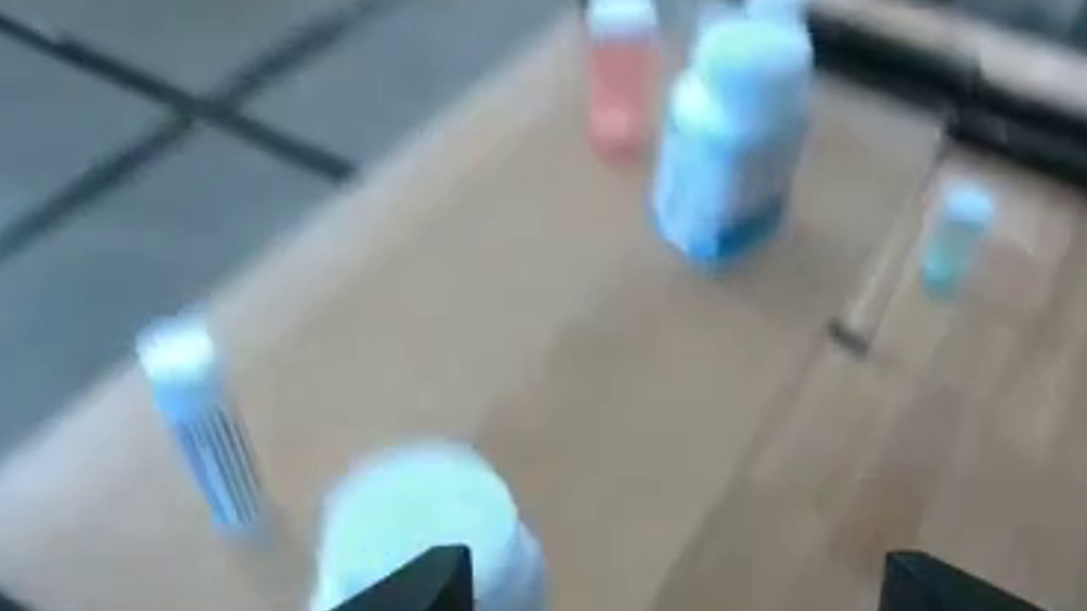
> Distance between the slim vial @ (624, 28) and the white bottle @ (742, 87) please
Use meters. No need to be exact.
0.08
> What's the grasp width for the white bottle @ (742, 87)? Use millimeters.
50
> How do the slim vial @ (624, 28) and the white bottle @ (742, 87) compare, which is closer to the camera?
white bottle
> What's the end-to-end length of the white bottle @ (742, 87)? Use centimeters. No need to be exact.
9
